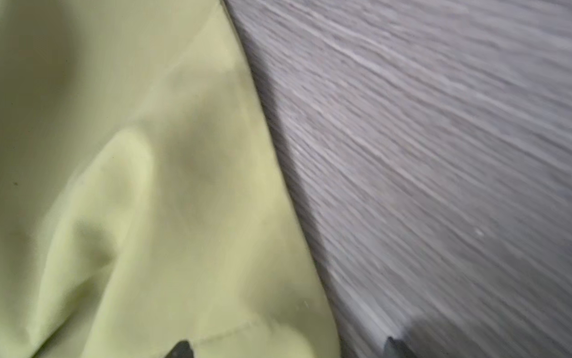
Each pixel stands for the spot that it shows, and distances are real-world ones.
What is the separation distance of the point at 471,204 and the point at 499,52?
43mm

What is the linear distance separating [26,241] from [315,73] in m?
0.176

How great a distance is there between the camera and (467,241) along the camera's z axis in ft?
0.288

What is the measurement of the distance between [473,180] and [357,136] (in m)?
0.040

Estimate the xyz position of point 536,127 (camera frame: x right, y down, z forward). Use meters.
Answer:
(0.068, -0.013, 0.082)

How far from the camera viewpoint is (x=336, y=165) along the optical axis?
0.376 ft

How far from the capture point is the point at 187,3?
15.8 centimetres

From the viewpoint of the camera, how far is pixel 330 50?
122 millimetres

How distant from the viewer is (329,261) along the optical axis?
0.366 feet

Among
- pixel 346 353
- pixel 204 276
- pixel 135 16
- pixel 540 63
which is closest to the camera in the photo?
pixel 540 63

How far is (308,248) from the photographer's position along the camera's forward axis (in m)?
0.117

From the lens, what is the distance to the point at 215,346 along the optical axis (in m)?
0.118

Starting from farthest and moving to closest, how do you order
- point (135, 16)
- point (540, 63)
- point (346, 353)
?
point (135, 16) > point (346, 353) > point (540, 63)

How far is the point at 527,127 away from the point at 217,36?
0.130 m

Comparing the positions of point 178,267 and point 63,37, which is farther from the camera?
point 63,37

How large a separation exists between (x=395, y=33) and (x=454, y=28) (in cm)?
1.9

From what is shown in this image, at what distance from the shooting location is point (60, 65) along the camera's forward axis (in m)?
0.175

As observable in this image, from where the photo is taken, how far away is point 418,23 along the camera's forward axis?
104 millimetres

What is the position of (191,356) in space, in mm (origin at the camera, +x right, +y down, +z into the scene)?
(-28, 49, 91)

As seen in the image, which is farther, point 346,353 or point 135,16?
point 135,16

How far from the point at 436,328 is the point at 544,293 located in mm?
29

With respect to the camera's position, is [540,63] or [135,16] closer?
[540,63]

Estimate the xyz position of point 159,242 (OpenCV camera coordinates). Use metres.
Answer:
(-0.053, 0.025, 0.129)
